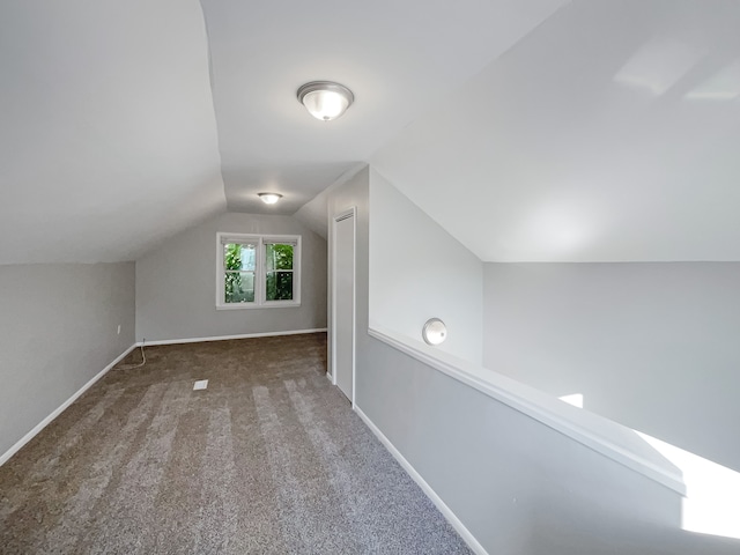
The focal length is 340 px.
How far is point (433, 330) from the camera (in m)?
3.107
